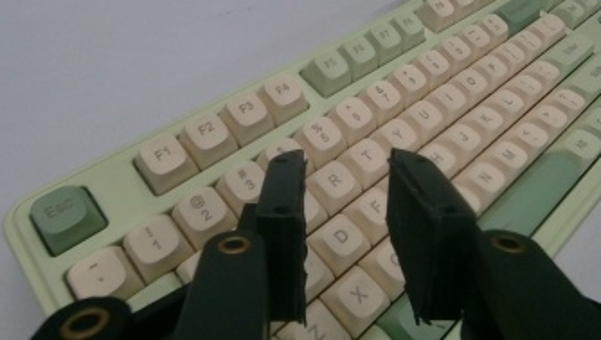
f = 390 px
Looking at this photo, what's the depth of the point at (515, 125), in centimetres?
18.6 centimetres.

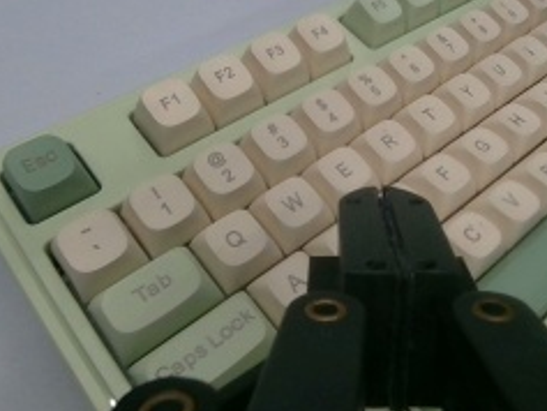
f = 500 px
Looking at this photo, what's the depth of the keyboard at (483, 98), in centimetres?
16.3 centimetres.

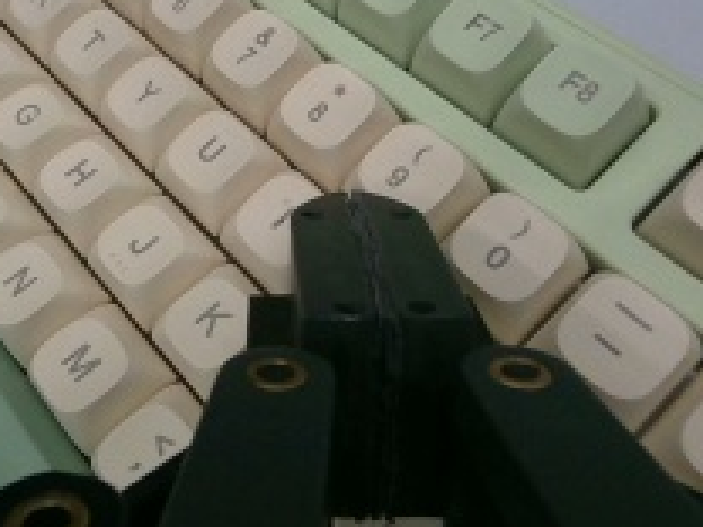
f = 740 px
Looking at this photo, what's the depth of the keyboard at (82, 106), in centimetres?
13.8 centimetres.

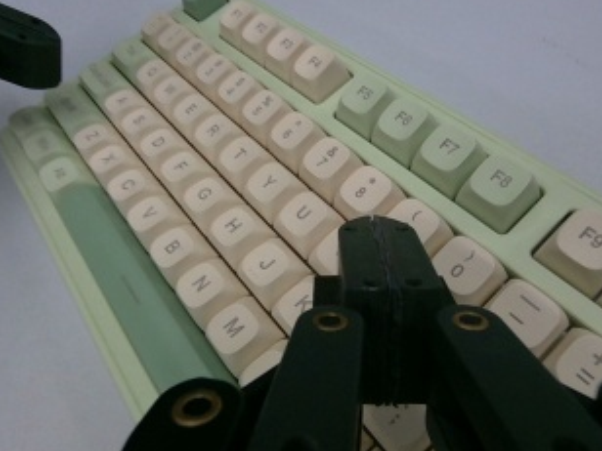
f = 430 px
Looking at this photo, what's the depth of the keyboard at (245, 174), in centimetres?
15.2 centimetres.

